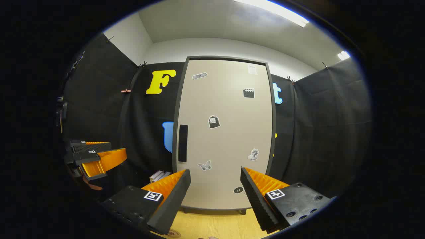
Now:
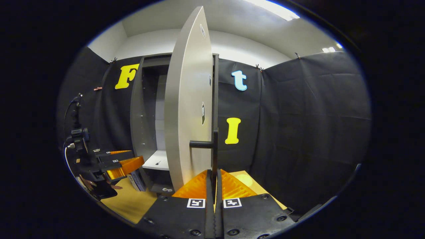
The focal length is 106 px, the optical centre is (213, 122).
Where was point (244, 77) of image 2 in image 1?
[279, 89]
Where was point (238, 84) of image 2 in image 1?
[275, 97]
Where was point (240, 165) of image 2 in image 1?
hidden
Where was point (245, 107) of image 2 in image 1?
[280, 121]
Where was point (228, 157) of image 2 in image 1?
hidden
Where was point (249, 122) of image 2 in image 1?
[284, 136]
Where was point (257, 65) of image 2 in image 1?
[288, 77]
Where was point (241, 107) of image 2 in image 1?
[277, 121]
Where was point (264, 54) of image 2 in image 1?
[293, 66]
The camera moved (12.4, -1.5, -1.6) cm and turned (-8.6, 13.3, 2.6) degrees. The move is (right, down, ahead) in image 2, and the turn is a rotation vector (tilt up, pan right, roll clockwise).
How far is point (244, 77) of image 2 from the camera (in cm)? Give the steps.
Same point in image 1: (279, 89)
Lens distortion: too large to triangulate
Depth ≈ 99.7 cm
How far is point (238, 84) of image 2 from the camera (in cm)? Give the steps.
Same point in image 1: (275, 97)
Lens distortion: too large to triangulate
Depth ≈ 98.7 cm
